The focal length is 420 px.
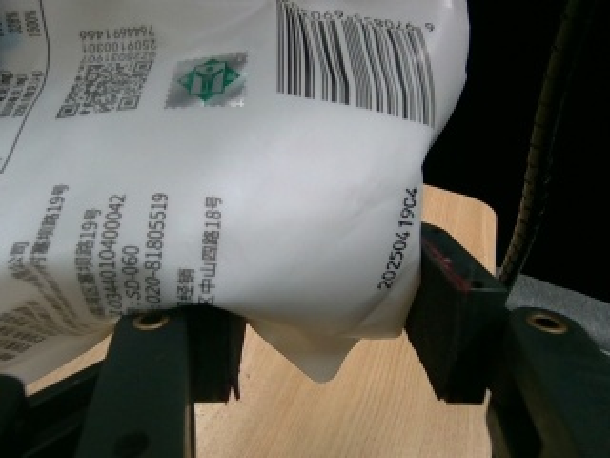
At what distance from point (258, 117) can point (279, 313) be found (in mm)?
35

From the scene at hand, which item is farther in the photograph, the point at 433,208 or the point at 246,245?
the point at 433,208

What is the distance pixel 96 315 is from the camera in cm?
7.0

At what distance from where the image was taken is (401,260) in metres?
0.08

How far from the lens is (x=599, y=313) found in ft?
3.74

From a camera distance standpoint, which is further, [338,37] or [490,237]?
[490,237]

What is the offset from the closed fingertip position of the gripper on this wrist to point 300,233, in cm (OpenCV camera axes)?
(-0.4, -0.7, -4.4)

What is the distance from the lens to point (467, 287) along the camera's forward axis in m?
0.07

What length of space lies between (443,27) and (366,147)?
0.03 metres

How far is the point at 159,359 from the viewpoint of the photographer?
57mm

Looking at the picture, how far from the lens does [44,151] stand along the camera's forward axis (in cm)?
7.2

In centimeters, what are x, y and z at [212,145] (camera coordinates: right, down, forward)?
(-1.6, -1.4, 7.1)

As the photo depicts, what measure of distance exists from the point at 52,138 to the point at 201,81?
2.9 cm

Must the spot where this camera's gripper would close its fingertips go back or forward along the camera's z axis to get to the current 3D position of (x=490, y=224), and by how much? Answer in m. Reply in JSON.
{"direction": "forward", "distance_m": 0.255}

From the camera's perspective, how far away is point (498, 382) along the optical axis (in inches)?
2.86

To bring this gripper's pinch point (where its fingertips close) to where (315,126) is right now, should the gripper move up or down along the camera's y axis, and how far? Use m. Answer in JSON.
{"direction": "up", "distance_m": 0.026}

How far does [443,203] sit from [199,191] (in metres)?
0.35

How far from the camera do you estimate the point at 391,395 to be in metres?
0.21

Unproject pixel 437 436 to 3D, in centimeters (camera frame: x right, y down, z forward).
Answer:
(6.2, 9.7, 19.6)

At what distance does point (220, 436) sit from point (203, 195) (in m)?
0.15

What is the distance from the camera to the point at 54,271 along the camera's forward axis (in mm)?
65

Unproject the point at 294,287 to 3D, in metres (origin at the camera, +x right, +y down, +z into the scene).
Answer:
(-0.002, 0.010, 0.071)

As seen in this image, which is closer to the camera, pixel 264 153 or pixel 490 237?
pixel 264 153

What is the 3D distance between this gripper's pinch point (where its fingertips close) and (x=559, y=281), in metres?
1.25

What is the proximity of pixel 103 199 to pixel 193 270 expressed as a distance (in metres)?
0.02
